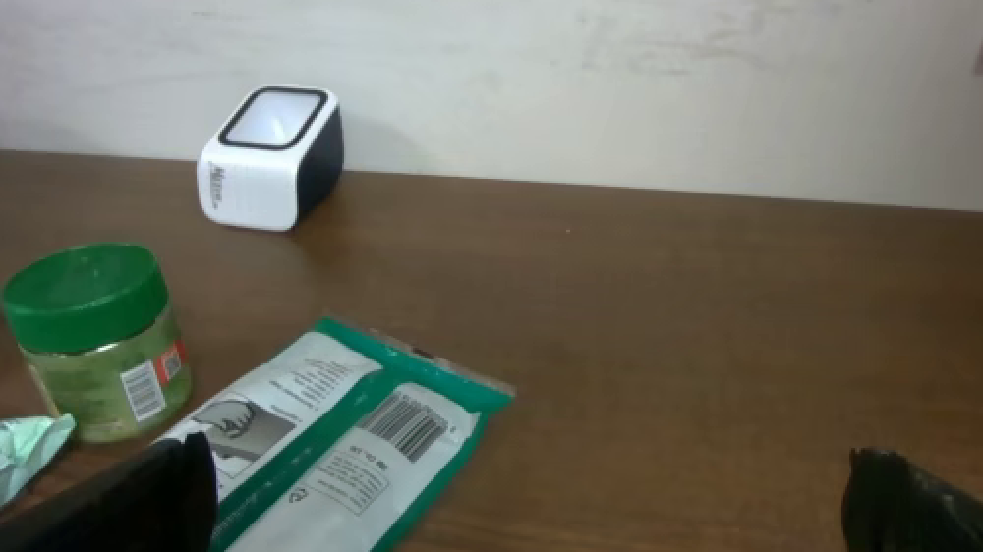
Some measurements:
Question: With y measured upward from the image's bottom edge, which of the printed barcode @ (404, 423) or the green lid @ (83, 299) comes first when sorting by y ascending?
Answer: the printed barcode

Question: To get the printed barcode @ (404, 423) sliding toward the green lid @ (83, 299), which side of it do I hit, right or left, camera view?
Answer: right

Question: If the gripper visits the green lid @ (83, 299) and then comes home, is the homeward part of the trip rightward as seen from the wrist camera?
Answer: yes

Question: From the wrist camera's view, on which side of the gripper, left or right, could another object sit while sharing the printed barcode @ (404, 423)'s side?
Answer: left

